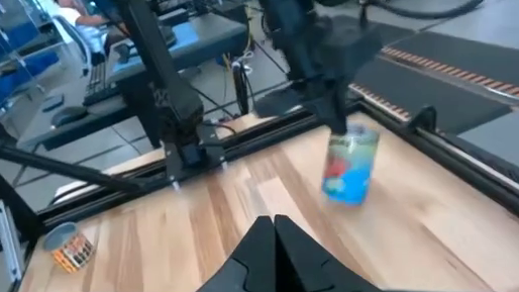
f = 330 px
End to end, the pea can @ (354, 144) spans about 4.3 in.
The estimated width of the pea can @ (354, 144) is 2.4 in.
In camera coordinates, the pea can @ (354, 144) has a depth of 17.1 in.
